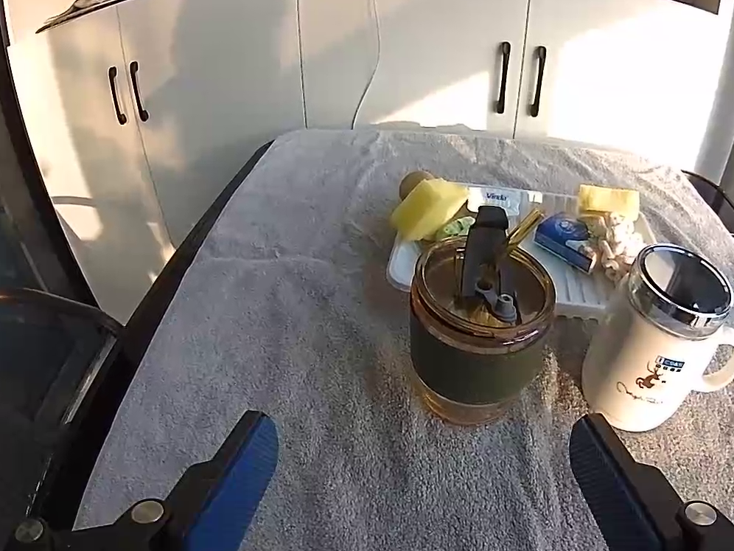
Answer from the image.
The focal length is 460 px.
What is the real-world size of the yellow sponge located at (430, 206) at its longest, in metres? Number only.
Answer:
0.066
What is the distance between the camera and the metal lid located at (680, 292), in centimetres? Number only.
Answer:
25.7
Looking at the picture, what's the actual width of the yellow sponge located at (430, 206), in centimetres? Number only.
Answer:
4.2
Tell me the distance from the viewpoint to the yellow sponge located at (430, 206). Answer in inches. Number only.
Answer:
15.4
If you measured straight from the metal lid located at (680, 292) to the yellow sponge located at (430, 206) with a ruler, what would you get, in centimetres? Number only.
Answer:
22.1
